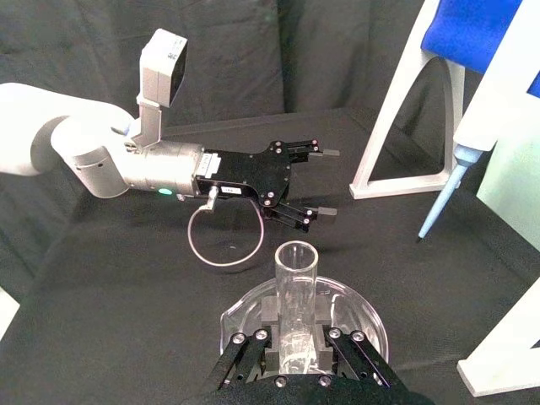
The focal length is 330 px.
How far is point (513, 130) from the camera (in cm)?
70.4
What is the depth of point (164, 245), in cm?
43.9
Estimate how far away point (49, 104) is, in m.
0.371
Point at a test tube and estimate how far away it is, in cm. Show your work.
Pixel: (297, 257)
Endpoints: (278, 307), (314, 307)
Size in the image = 314 - 278 = 36 px
Real size: about 1.5 cm
Distance from the camera = focal length * real size / size in the image = 330 * 1.5 / 36 = 13.8 cm
